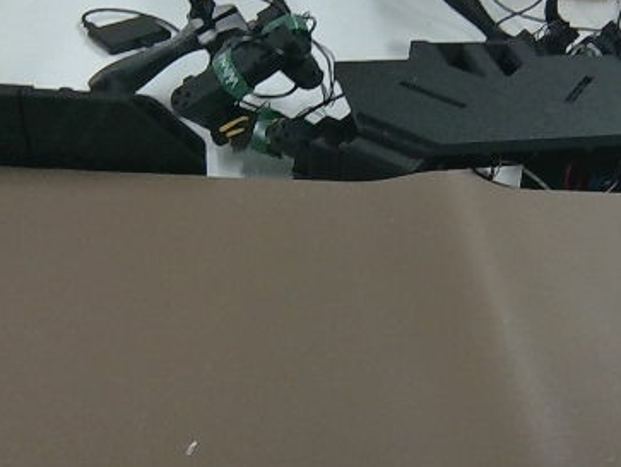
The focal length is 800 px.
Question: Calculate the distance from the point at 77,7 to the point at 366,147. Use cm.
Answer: 52.9 cm

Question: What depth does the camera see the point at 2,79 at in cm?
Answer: 79.7 cm

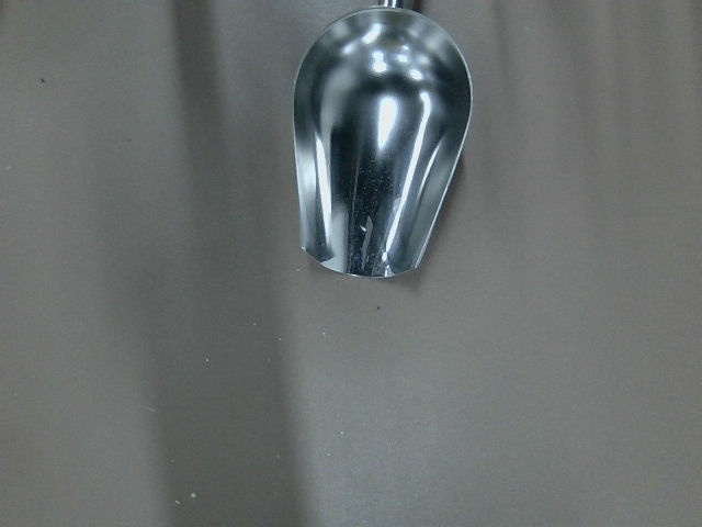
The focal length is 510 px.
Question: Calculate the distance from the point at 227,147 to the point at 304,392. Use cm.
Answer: 15.9 cm

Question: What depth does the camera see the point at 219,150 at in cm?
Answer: 31.3 cm

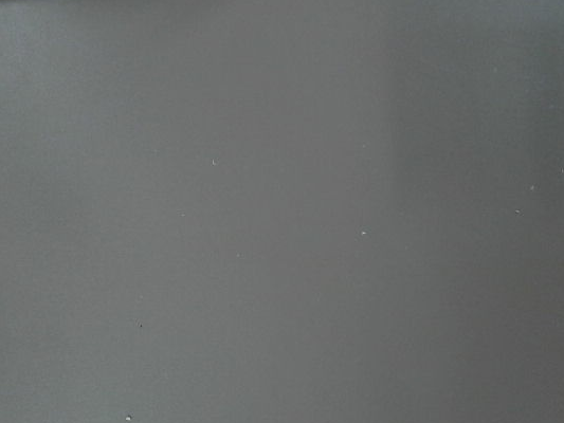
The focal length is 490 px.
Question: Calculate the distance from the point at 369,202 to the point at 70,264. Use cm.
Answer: 21.0 cm

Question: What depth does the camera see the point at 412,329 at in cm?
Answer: 33.7 cm

